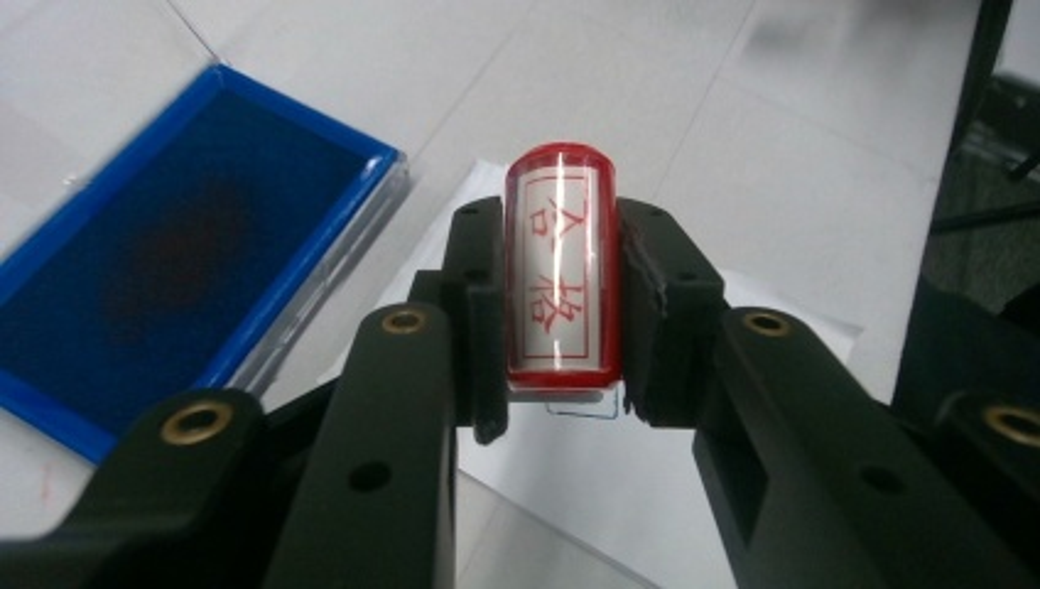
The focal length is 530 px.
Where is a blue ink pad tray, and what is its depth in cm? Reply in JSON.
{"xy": [168, 283], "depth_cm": 17.0}
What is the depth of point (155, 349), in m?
0.162
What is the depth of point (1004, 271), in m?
0.907
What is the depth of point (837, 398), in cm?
6.5
